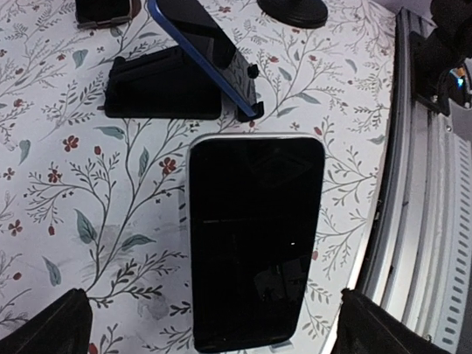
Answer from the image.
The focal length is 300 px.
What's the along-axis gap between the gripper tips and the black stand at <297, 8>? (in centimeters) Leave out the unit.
38.2
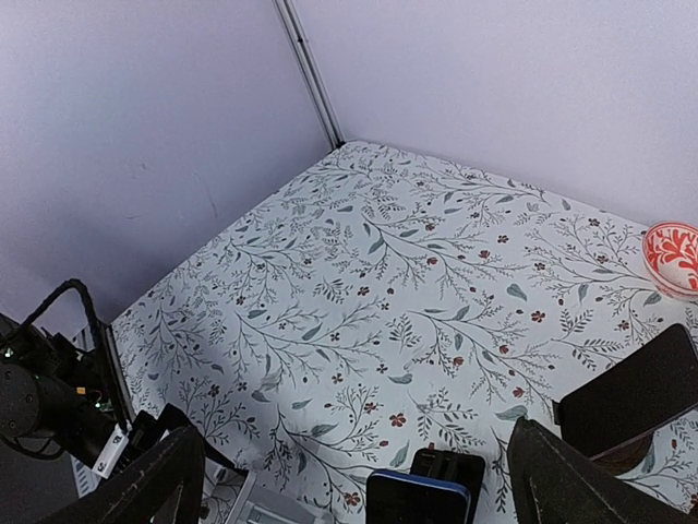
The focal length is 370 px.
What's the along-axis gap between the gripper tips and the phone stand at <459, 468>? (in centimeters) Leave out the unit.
11.6
